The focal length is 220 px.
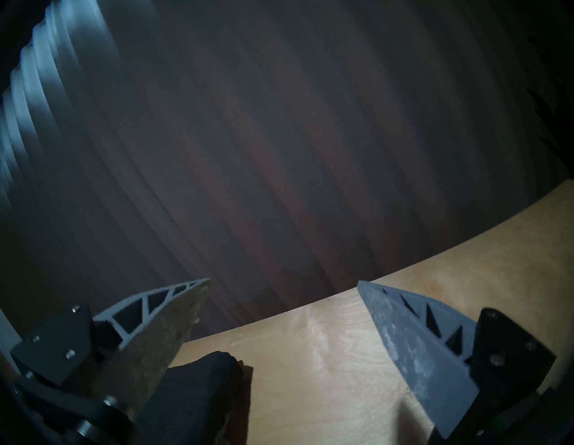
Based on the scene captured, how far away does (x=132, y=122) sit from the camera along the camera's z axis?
83.9 cm

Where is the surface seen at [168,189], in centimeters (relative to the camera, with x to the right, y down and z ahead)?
(-51.0, -14.1, 92.9)

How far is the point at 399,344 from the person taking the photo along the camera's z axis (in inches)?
2.87

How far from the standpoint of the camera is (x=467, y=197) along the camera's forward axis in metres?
0.738

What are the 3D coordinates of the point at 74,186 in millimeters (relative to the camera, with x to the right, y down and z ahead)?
(-1134, -190, 997)

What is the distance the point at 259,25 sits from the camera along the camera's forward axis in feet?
2.060

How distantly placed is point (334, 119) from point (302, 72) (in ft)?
0.611

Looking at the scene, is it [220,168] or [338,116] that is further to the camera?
[220,168]

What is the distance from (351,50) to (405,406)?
854 mm

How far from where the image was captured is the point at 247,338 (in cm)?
41.4

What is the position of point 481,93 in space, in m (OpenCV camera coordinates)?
(0.681, -0.440, 0.590)

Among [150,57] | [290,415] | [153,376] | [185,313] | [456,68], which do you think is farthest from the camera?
[150,57]

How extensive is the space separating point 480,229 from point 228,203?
1048mm

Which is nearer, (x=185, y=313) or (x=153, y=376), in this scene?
(x=153, y=376)

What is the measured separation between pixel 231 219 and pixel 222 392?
731 millimetres

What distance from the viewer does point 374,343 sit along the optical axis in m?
0.266

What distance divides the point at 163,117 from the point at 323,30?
66.9 centimetres

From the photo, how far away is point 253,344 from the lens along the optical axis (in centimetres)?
39.0

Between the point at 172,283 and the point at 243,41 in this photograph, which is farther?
the point at 172,283

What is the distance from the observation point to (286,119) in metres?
0.743

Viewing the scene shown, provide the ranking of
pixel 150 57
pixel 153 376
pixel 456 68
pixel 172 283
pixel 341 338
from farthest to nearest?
pixel 172 283, pixel 150 57, pixel 456 68, pixel 341 338, pixel 153 376

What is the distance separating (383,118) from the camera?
2.256 feet

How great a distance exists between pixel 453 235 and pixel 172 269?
4.319 feet
